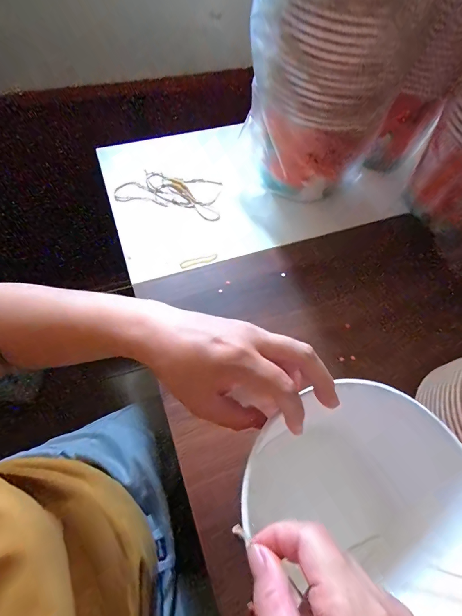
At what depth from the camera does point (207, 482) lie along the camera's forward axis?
1.061 ft

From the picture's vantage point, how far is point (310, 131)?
434 mm

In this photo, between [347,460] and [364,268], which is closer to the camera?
[347,460]

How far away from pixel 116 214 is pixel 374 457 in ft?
1.43

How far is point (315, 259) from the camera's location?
450 mm

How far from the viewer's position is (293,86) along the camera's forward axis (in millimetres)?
391

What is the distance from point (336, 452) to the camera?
248 millimetres

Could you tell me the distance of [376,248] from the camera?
1.461ft

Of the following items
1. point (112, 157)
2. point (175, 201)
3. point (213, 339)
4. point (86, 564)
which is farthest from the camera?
point (112, 157)

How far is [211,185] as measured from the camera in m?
0.51

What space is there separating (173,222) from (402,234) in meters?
0.32

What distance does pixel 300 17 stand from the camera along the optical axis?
337 millimetres

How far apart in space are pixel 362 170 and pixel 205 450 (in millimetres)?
477

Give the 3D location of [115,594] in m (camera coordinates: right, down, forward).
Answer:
(-0.119, 0.294, 0.333)

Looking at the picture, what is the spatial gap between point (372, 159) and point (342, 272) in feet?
0.65

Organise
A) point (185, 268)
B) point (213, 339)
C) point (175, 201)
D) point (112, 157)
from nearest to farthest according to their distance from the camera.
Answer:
point (213, 339) → point (185, 268) → point (175, 201) → point (112, 157)

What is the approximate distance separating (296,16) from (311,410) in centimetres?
39.0

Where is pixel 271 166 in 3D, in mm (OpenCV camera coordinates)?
(59, -208, 475)

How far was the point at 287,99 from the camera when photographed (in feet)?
1.32

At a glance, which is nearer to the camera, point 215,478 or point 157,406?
point 215,478

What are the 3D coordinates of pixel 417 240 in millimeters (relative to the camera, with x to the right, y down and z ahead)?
(247, -89, 429)

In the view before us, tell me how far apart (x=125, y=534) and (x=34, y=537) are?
0.21 meters

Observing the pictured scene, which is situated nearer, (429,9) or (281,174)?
(429,9)
